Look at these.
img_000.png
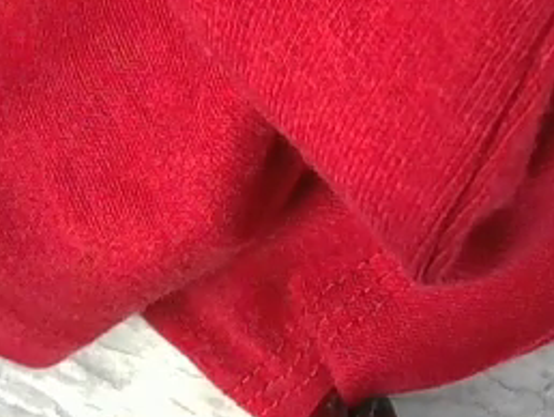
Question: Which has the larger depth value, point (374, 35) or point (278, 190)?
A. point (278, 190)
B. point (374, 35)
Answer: A

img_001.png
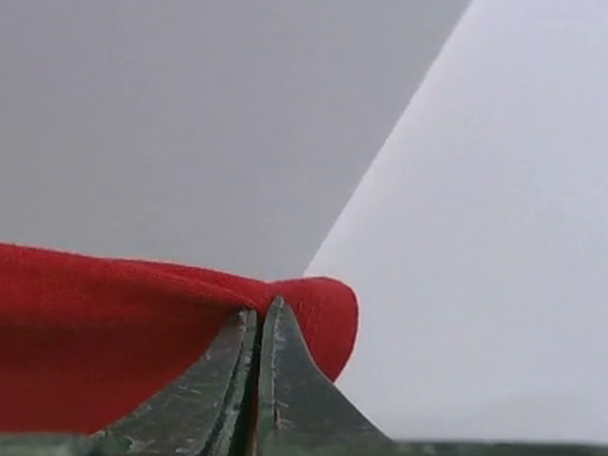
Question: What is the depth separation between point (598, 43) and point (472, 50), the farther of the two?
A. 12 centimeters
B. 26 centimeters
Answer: A

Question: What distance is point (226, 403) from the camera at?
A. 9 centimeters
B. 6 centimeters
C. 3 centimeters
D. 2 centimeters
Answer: A

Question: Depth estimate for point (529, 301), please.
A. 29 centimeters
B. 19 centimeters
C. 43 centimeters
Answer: C

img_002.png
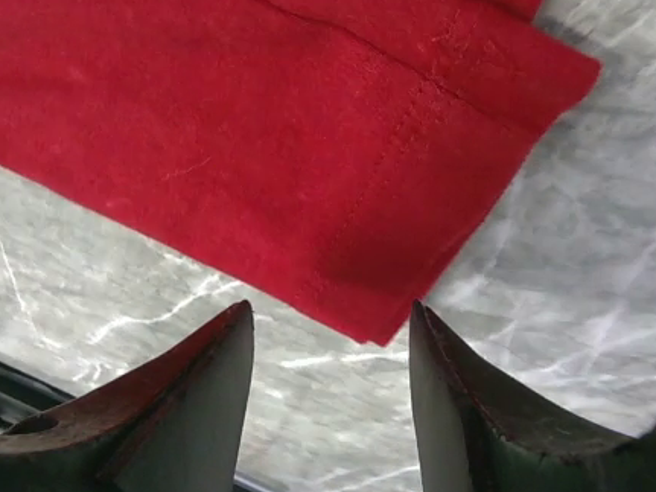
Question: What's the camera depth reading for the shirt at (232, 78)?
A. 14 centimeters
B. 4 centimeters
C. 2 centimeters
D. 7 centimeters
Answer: A

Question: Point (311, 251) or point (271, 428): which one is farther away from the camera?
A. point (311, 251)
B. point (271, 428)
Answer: B

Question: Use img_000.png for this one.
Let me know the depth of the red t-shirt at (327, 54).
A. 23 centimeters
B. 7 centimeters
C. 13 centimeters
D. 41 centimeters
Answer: B

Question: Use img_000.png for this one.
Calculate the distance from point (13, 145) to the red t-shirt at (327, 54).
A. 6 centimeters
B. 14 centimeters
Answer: A

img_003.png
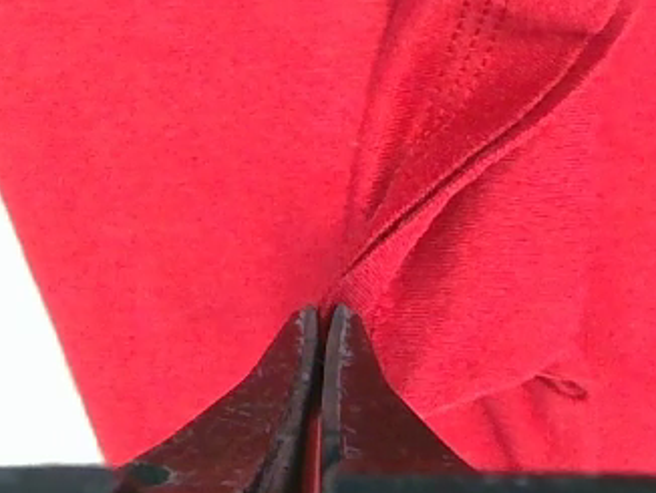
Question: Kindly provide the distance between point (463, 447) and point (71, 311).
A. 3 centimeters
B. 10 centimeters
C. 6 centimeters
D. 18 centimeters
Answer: B

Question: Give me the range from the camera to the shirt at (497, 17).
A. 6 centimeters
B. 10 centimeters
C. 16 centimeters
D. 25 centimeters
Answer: C

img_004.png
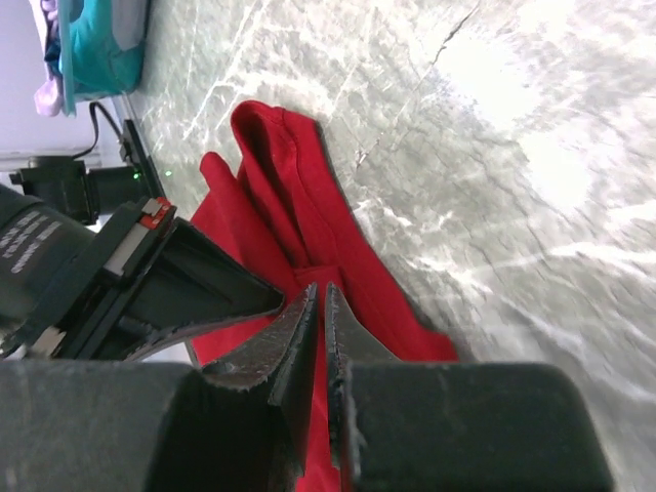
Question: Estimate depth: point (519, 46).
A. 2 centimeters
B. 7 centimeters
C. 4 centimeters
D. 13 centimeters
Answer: D

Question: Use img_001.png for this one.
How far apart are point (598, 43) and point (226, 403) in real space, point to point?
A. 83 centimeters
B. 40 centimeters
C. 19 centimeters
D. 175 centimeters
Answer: B

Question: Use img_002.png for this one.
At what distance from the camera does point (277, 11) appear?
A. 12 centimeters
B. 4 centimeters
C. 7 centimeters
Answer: A

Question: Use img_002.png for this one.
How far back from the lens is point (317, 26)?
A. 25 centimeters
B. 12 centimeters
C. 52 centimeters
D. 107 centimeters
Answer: B

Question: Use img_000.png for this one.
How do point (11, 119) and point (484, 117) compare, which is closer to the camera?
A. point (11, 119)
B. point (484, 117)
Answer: B

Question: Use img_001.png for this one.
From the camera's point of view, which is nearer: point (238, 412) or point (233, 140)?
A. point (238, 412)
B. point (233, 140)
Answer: A

